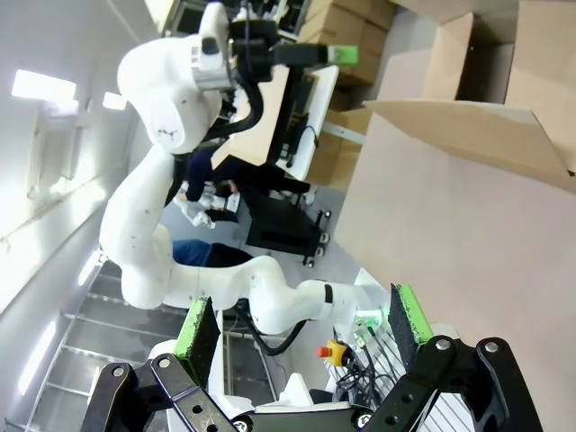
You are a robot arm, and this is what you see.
When you look at this picture and think about how far things are from the camera, which would you say is nearer, the spot at pixel 544,391 or the spot at pixel 40,247?

the spot at pixel 544,391

Does the spot at pixel 438,59 lie beyond 100 cm of the camera? (yes/no)

no

Estimate how far from the lens the spot at pixel 310,220 is.

approximately 316.6 cm

farther from camera: the spot at pixel 507,76 or the spot at pixel 396,220?

the spot at pixel 396,220

Give an estimate of the distance between the spot at pixel 81,83 and the spot at pixel 438,59.

approximately 311.8 cm

